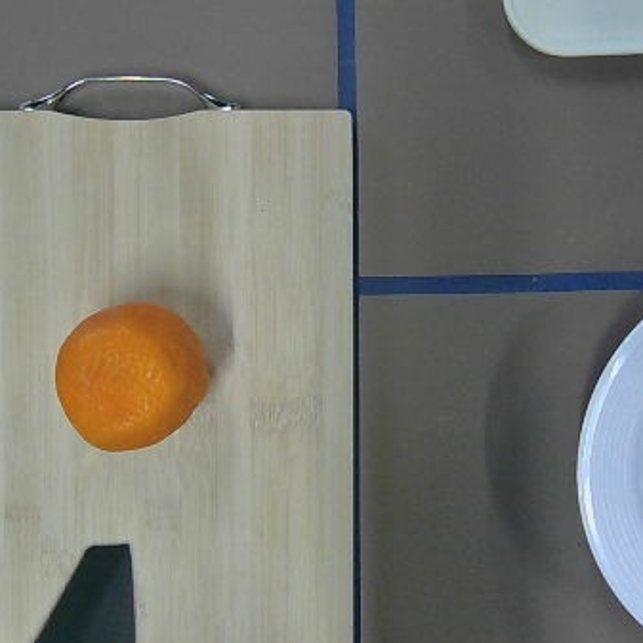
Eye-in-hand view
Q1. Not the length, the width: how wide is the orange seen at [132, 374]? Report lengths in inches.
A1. 2.9 in

